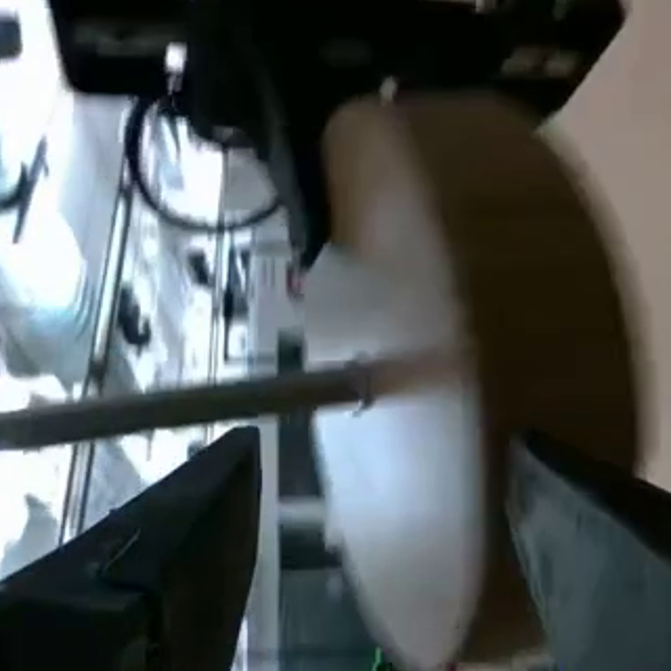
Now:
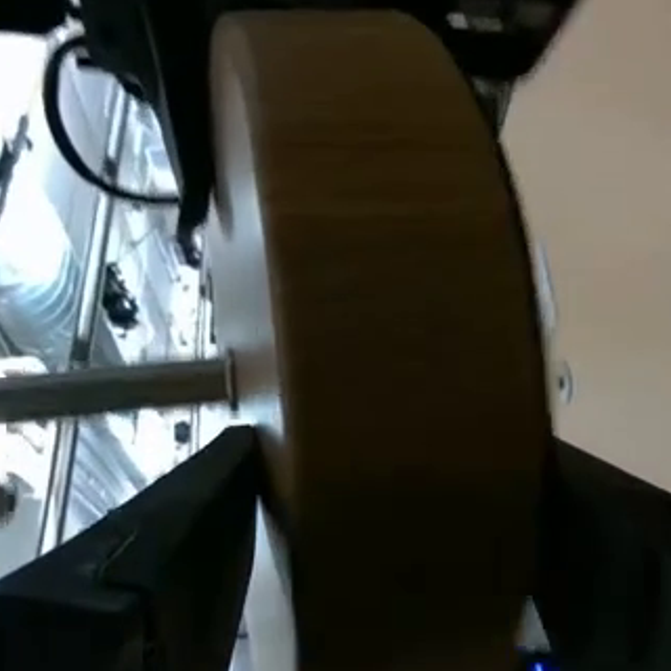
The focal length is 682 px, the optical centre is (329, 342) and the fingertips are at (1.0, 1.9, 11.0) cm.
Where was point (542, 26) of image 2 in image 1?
[572, 72]
